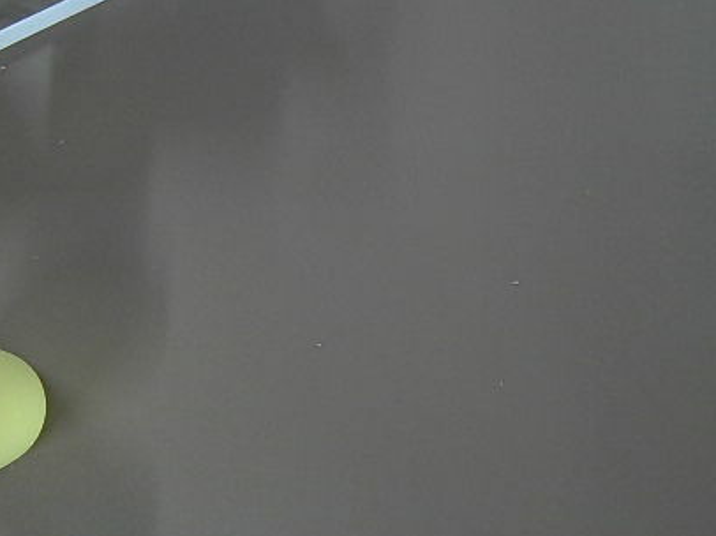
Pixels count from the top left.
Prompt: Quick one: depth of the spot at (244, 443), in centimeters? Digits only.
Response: 40.2

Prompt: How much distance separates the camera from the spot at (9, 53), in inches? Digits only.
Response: 17.1

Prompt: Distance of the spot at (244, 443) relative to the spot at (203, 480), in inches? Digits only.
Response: 1.0

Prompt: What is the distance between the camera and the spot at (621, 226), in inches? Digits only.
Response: 16.0

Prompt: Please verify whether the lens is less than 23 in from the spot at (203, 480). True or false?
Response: true

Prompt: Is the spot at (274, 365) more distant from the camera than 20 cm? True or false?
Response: true

